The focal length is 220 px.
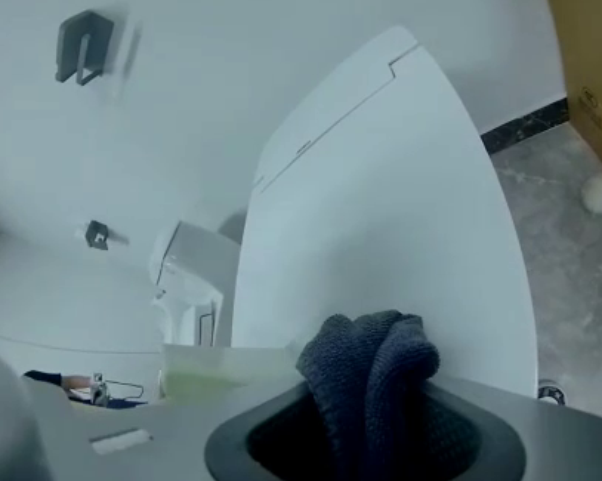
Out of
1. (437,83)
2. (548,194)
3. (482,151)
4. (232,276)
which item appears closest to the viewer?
(482,151)

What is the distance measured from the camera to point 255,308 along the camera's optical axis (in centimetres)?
30.7

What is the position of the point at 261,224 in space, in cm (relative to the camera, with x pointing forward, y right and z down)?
(38.6, -6.7, -2.7)

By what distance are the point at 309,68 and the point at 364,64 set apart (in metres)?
0.238

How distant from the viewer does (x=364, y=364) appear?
7.8 centimetres

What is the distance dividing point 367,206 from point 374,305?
87 millimetres

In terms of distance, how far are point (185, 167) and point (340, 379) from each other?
0.918m

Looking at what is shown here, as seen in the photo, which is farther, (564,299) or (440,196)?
(564,299)

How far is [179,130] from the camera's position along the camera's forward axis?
2.219 feet

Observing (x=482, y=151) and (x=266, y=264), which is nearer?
(x=482, y=151)

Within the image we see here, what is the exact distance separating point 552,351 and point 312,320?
55.1 centimetres

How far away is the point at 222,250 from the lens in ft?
2.838

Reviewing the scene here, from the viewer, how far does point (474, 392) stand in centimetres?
5.4

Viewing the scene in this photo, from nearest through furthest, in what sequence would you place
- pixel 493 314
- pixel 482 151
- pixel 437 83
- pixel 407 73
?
1. pixel 493 314
2. pixel 482 151
3. pixel 437 83
4. pixel 407 73

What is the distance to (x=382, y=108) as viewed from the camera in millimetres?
219

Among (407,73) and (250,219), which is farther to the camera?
(250,219)

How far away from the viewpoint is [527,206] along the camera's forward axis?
40.0cm

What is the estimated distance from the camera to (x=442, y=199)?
4.94 inches

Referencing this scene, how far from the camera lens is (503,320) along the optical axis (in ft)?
0.242

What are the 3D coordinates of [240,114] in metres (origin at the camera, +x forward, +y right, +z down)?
(0.616, -0.184, -0.353)

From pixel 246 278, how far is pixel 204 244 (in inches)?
21.37

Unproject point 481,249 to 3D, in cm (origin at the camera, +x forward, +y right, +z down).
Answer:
(9.4, 9.6, 0.3)

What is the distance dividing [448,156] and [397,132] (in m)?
0.071
